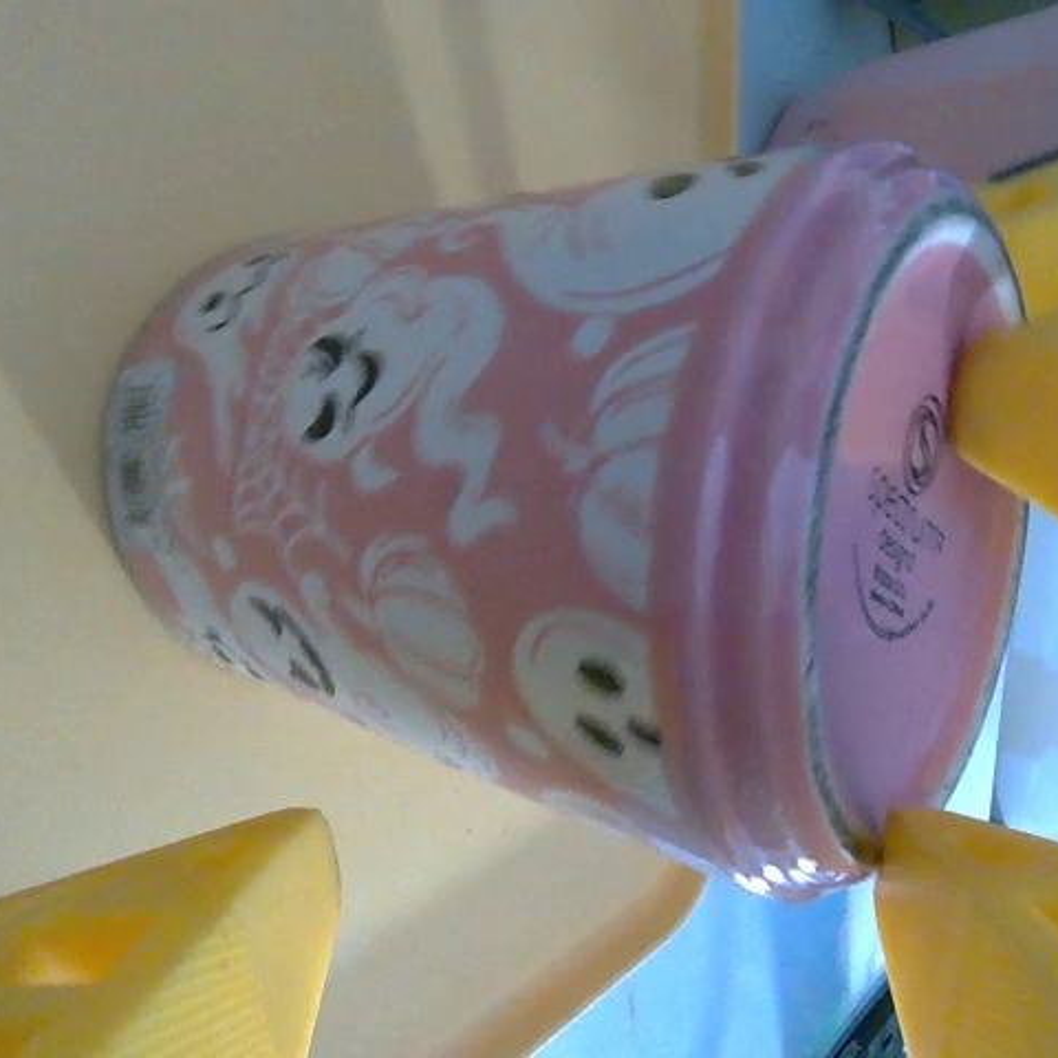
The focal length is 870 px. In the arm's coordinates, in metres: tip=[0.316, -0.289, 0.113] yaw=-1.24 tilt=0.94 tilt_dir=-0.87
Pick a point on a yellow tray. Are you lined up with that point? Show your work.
Yellow tray: pixel (80, 148)
Where the gripper would land, going straight down: (602, 850)
Gap right in the image ~ -0.010 m
Gap up in the image ~ 0.087 m
Image right, in the arm's axes = (cos(yaw), sin(yaw)) = (cos(-1.24), sin(-1.24)) = (0.325, -0.946)
Image up, in the arm's axes = (-sin(yaw), cos(yaw)) = (0.946, 0.325)
Move = gap right * image right + gap up * image up = -0.010 * (0.325, -0.946) + 0.087 * (0.946, 0.325) = (0.079, 0.038) m
New position = tip + move = (0.316, -0.289) + (0.079, 0.038) = (0.395, -0.251) m
Distance to move = sqrt(0.079**2 + 0.038**2) = 0.088 m
Lined up (within 0.02 m)? 0.088 >= 0.02, so no
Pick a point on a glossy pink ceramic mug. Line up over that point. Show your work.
Glossy pink ceramic mug: pixel (574, 486)
Where the gripper would land, going straight down: (602, 850)
Gap right in the image ~ -0.010 m
Gap up in the image ~ 0.042 m
Image right, in the arm's axes = (cos(yaw), sin(yaw)) = (cos(-1.24), sin(-1.24)) = (0.325, -0.946)
Image up, in the arm's axes = (-sin(yaw), cos(yaw)) = (0.946, 0.325)
Move = gap right * image right + gap up * image up = -0.010 * (0.325, -0.946) + 0.042 * (0.946, 0.325) = (0.036, 0.023) m
New position = tip + move = (0.316, -0.289) + (0.036, 0.023) = (0.352, -0.266) m
Distance to move = sqrt(0.036**2 + 0.023**2) = 0.043 m
Lined up to begin with (within 0.02 m)? 0.043 >= 0.02, so no
